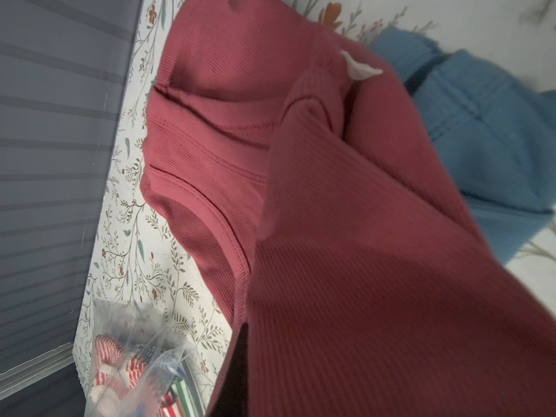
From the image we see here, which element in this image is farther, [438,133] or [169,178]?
[169,178]

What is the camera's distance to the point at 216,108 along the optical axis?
0.15 m

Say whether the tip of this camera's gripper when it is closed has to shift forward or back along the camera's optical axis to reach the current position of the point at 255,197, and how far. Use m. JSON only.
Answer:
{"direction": "forward", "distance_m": 0.053}

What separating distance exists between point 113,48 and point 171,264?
26.6cm

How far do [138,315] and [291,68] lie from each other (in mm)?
380

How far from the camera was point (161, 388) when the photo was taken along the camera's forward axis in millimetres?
244

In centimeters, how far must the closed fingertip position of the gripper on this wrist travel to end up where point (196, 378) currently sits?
23.9

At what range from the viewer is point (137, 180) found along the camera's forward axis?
0.29m

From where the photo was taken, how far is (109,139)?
354mm

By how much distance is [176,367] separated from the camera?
10.14 inches

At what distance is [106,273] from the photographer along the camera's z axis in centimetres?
40.4

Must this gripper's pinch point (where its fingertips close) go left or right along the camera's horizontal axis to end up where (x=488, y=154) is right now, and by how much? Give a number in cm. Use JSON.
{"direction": "right", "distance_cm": 8.2}

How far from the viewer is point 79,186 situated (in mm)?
376

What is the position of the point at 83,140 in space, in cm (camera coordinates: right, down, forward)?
(-29.4, -9.6, 33.1)

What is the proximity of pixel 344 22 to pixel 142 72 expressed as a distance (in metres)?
0.24

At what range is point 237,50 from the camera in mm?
145

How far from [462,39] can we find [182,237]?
20.7cm

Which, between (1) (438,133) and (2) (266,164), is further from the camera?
(2) (266,164)

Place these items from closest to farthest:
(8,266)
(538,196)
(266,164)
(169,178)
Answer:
1. (538,196)
2. (266,164)
3. (169,178)
4. (8,266)

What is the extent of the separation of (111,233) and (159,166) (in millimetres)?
258

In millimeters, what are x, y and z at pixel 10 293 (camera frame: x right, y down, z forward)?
(-528, 157, 428)

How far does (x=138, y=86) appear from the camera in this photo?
0.27 meters

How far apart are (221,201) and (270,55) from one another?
0.310 ft

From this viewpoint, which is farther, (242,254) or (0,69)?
(0,69)

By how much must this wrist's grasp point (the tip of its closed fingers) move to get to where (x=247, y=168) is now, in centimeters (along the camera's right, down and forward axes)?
(-1.4, -7.3, 5.0)

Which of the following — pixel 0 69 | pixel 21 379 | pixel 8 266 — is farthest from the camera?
pixel 21 379

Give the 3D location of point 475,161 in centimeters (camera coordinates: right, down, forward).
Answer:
(7.4, -1.7, 9.3)
